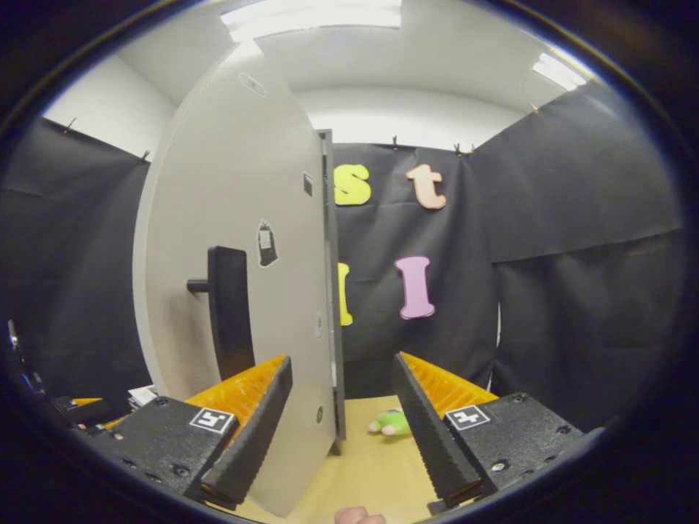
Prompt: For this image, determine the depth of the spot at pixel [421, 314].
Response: About 94.6 centimetres from the camera.

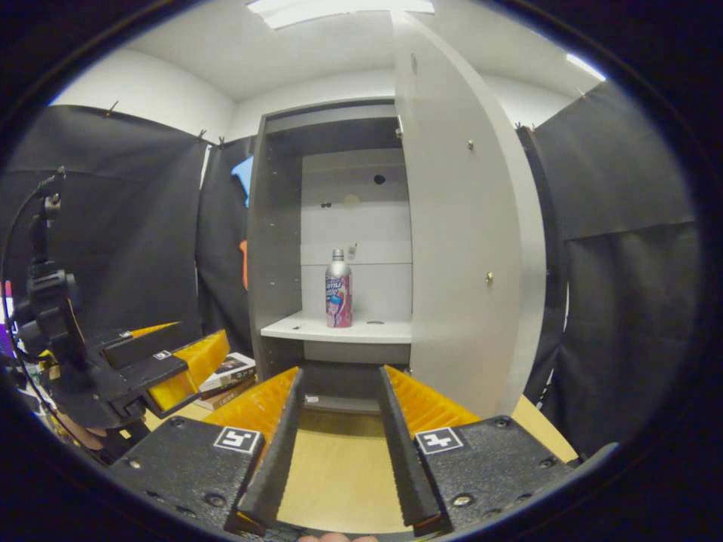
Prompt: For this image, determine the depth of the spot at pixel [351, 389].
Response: About 56.0 centimetres from the camera.

